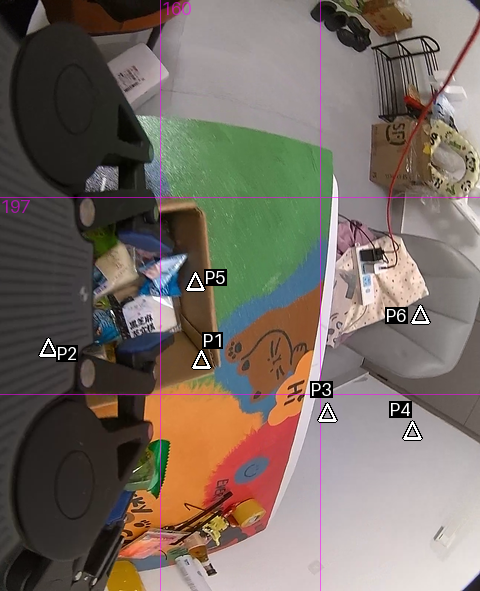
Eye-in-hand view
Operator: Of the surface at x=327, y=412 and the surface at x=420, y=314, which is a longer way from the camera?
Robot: the surface at x=327, y=412
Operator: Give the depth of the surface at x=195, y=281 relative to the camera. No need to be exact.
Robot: 249mm
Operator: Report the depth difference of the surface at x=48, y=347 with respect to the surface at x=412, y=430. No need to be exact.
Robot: -1246mm
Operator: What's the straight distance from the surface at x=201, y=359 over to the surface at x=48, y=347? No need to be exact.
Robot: 235mm
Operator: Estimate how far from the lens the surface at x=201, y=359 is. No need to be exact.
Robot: 275mm
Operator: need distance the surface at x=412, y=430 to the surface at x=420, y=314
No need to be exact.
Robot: 1045mm
